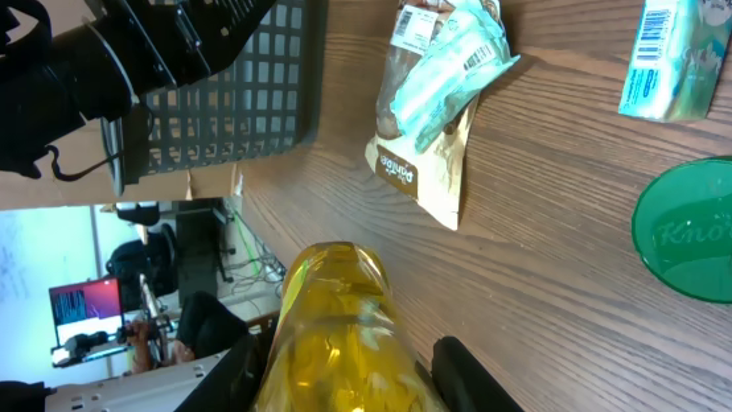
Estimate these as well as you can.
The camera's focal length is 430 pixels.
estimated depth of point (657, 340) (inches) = 11.4
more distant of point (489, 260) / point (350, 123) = point (350, 123)
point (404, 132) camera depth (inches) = 15.9
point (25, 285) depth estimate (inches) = 138.8
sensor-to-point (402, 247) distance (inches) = 20.2
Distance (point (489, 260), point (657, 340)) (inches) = 5.7
